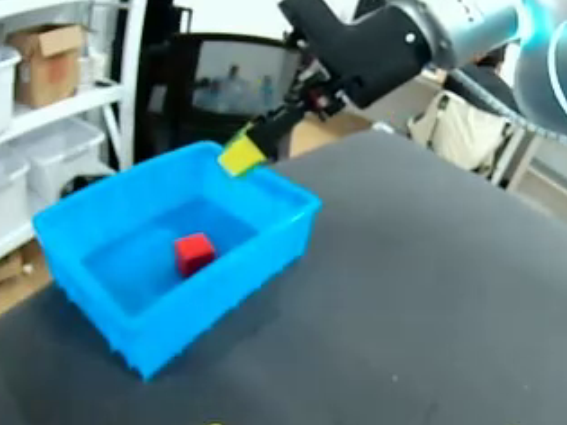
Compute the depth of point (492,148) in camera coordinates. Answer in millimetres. 1846 mm
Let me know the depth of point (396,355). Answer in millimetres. 313 mm
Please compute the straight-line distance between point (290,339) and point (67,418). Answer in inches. 7.8 in
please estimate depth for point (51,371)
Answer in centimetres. 24.2 cm
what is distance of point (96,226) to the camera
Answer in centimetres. 34.7 cm
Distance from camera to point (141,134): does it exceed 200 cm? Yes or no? No
